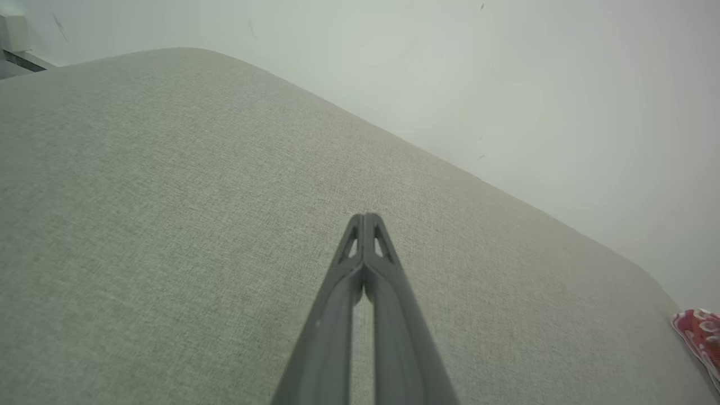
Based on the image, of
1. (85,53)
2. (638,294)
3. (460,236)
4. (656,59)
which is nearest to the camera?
(460,236)

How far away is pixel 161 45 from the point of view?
591mm

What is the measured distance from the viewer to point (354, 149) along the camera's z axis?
34.2 cm

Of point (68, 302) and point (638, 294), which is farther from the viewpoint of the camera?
point (638, 294)

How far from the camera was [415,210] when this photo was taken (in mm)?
297

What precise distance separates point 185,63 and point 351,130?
0.24m

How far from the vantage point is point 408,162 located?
0.39 metres

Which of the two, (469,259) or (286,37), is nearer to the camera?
(469,259)

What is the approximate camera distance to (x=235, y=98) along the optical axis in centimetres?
32.2

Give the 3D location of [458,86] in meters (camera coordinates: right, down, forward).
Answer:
(0.210, -0.274, 0.573)

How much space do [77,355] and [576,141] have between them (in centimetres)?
82.5

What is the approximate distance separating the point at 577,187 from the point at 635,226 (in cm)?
22.4

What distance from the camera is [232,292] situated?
0.557 feet

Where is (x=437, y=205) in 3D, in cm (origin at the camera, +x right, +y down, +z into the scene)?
(9.2, -1.2, 32.5)

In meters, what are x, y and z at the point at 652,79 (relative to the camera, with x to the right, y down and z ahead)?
(0.593, -0.276, 0.512)

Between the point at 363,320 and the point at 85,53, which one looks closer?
the point at 363,320

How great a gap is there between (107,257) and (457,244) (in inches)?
11.14

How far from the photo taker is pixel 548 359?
9.14 inches

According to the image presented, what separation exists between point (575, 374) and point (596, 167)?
59.8cm

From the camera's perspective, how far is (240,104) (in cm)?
31.5

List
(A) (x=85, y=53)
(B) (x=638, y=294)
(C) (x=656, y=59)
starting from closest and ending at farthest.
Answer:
(B) (x=638, y=294) < (C) (x=656, y=59) < (A) (x=85, y=53)

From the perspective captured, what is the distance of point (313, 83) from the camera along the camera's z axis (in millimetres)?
605

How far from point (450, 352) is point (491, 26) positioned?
588 mm
